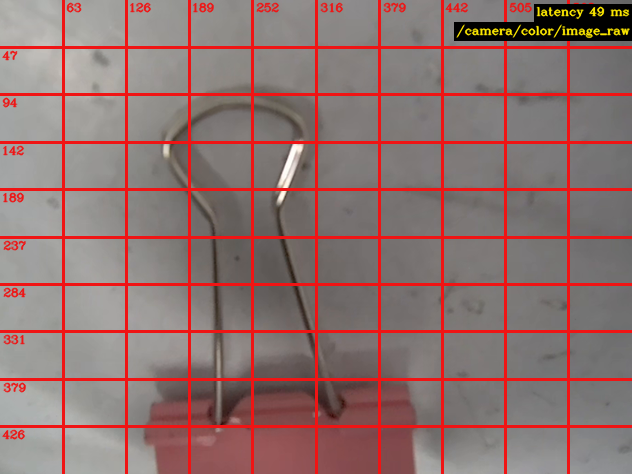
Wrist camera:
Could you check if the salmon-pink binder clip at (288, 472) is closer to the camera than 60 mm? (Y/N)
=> N
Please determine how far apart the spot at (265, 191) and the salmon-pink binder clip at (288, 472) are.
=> Straight line: 54 mm.
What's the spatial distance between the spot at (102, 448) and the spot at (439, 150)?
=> Roughly 92 mm in a straight line.
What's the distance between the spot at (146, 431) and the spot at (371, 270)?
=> Looks like 56 mm.
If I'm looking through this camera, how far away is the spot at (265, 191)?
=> 68 mm or so.
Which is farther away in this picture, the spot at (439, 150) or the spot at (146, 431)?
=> the spot at (146, 431)
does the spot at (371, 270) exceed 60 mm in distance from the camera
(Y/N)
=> Y
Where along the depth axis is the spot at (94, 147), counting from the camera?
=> Roughly 63 mm.
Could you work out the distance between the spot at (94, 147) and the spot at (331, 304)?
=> Straight line: 44 mm.
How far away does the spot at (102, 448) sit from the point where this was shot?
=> Depth: 99 mm.
